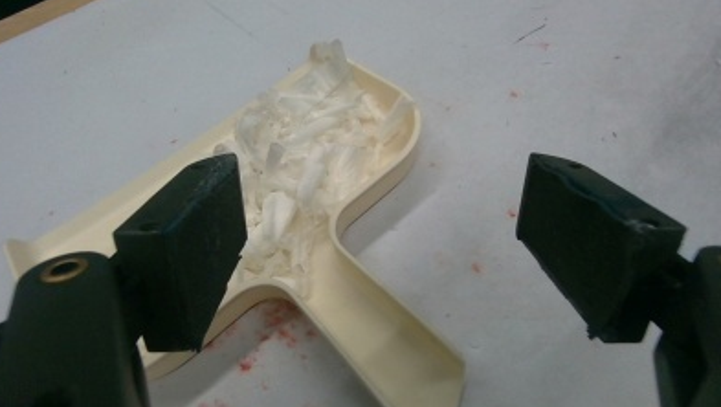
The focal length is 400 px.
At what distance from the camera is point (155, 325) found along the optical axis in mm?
76

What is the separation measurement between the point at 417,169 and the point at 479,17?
12.4cm

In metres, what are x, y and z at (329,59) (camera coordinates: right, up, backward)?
(-0.016, 0.072, -0.201)

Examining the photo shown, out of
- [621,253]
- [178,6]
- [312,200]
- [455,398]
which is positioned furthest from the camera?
[178,6]

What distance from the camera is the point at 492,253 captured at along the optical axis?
6.13 inches

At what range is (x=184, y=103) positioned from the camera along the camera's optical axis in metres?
0.235

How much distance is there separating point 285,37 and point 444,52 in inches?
4.09

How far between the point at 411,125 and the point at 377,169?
0.025 meters

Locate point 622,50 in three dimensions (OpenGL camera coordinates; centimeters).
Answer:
(14.0, 8.2, -21.1)

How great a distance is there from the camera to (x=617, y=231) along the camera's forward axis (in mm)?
72

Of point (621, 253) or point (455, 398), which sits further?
point (455, 398)

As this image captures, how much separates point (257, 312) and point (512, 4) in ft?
0.766

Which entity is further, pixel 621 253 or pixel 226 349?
pixel 226 349

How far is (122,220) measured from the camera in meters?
0.192

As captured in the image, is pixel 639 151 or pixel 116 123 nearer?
pixel 639 151

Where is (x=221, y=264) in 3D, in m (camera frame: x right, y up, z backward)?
(-0.032, -0.014, -0.092)

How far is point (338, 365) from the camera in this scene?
0.456ft

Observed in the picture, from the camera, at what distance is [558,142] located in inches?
7.18

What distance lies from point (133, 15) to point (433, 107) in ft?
0.824

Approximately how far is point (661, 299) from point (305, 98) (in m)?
0.153

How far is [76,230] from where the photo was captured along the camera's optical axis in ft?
0.627

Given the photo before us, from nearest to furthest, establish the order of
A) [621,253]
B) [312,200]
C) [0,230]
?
[621,253] < [312,200] < [0,230]

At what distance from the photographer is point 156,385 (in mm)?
142
